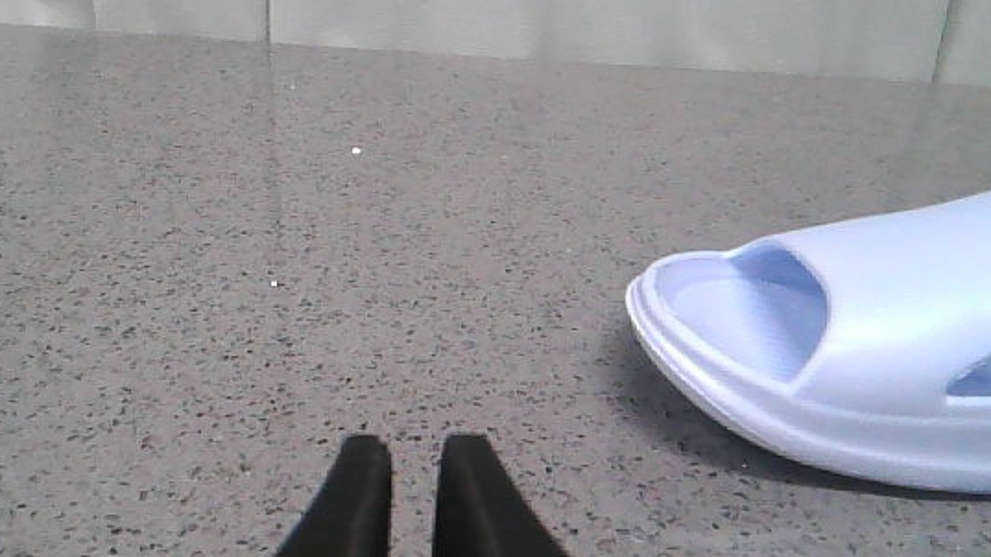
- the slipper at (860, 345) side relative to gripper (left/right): right
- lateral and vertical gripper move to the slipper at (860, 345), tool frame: 11.3 cm right, 3.3 cm down
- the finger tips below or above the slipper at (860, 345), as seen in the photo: below
